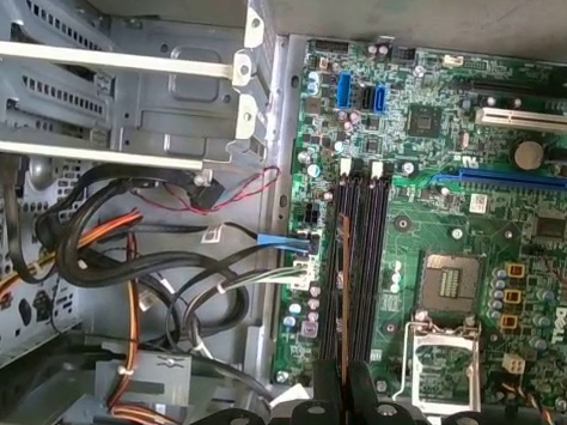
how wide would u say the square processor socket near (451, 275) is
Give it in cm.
around 3.9 centimeters
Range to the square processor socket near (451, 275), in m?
around 0.334 meters
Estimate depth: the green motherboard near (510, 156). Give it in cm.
around 32.6 centimeters
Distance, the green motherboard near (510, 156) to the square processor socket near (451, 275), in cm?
around 9.2 centimeters
